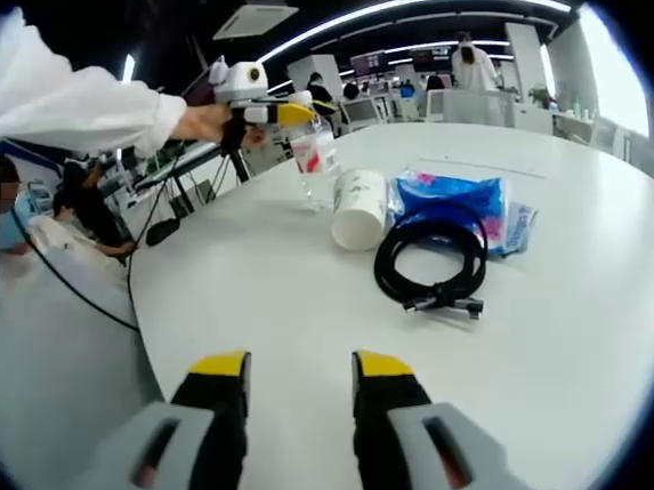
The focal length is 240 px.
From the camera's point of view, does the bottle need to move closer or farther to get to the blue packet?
closer
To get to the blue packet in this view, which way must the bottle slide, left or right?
right
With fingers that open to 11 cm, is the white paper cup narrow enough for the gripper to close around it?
yes
